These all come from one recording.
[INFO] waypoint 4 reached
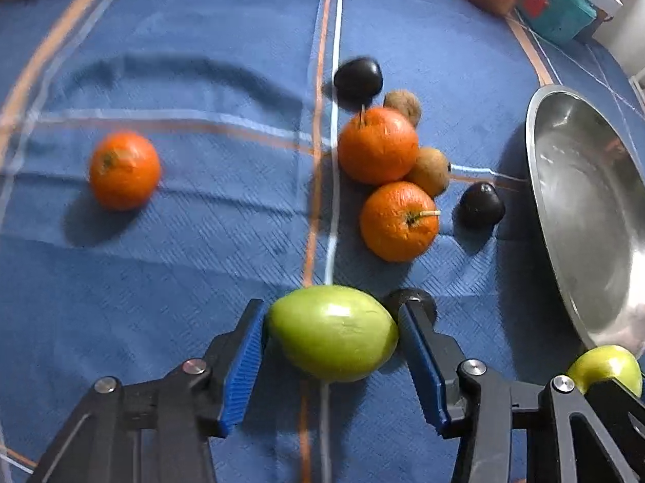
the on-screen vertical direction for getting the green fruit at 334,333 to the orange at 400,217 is up
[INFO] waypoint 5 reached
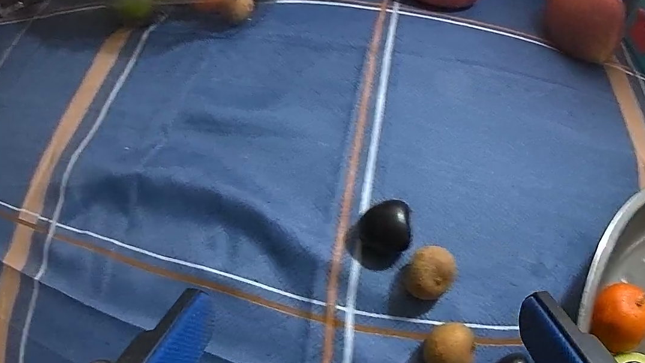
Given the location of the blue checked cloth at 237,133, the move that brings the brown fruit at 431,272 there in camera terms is 10.8 cm left, 7.1 cm up and 4.8 cm forward.
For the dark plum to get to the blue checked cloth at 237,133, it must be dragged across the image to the left.
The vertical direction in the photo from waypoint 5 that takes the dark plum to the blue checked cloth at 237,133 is up.
